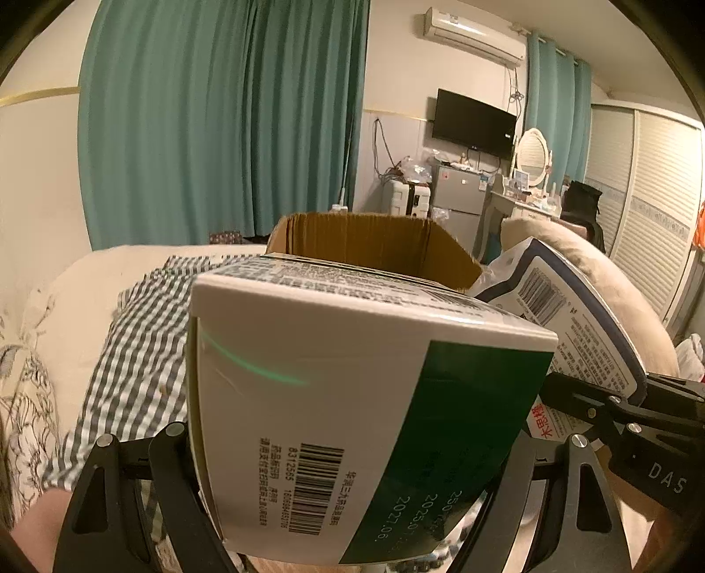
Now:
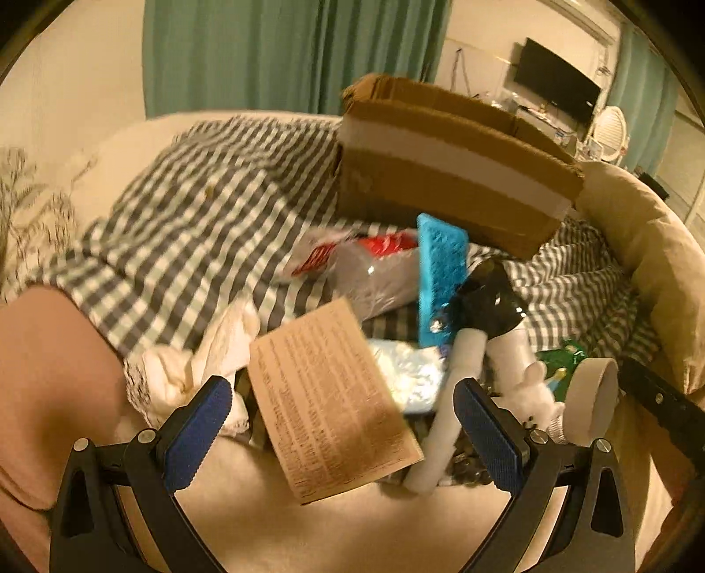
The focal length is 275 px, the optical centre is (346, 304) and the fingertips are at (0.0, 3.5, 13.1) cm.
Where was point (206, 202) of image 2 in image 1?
[162, 398]
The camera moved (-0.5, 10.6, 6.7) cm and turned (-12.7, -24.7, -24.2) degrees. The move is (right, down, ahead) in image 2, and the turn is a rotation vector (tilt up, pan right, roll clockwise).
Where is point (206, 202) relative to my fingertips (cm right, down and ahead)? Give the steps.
In image 1: (162, 398)
Lens distortion: too large to triangulate
Depth ~ 22.6 cm
Right of the camera ~ -13.5 cm
Down from the camera ~ -9.9 cm
Offset = (right, down, depth) - fingertips = (-13.5, -9.9, 22.6) - (0.0, 3.5, 13.1) = (-13.5, -13.4, 9.5) cm
Would closing now pinch that exact spot? no
